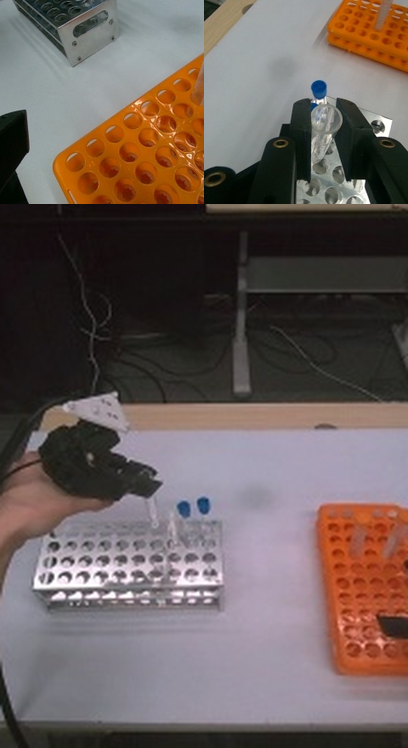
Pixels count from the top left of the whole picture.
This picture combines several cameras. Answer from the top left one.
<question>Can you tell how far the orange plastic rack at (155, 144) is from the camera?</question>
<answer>167 mm</answer>
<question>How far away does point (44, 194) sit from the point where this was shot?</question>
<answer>204 mm</answer>
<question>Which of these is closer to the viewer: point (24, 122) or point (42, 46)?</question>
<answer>point (24, 122)</answer>
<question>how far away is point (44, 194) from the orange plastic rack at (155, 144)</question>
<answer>135 mm</answer>
